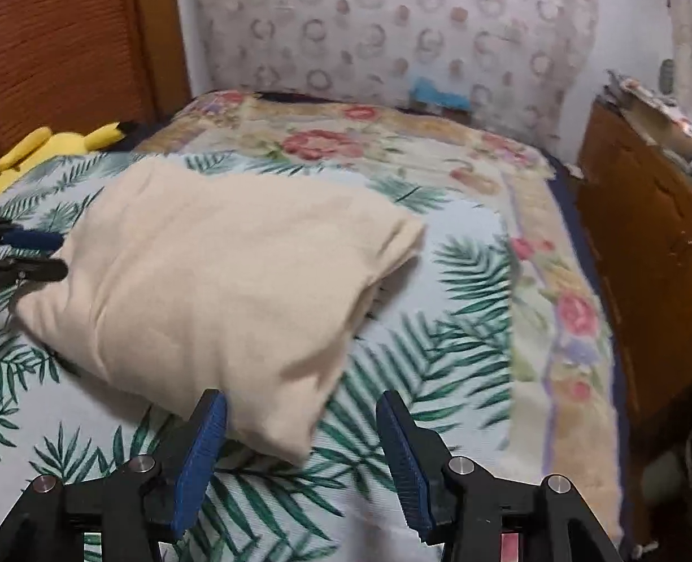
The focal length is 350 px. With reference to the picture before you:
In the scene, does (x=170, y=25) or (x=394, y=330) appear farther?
(x=170, y=25)

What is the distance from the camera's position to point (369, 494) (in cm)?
13.1

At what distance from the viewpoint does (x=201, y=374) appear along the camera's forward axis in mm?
125

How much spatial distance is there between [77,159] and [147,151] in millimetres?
618

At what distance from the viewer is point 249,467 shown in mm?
135

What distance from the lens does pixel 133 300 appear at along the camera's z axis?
0.138m

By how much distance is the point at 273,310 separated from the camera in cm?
13.8

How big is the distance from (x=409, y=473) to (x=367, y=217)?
0.145 metres

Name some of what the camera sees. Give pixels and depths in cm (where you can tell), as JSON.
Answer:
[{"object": "yellow soft toy", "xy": [44, 153], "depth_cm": 59.3}, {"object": "cream cloth", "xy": [208, 273], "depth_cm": 14.7}, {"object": "slatted wooden door", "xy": [26, 46]}]

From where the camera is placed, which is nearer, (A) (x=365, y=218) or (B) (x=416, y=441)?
(B) (x=416, y=441)

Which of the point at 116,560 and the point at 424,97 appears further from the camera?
the point at 424,97

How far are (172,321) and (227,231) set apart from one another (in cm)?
5.9

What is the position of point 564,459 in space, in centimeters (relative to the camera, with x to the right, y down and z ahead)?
(32.0, 23.8, 37.4)

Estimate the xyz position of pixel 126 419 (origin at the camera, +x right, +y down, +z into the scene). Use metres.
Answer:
(-0.112, 0.071, 0.143)

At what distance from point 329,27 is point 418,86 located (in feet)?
1.909

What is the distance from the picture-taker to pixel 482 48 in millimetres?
1422

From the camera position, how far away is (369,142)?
1.029 metres

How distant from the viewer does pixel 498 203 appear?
836 mm
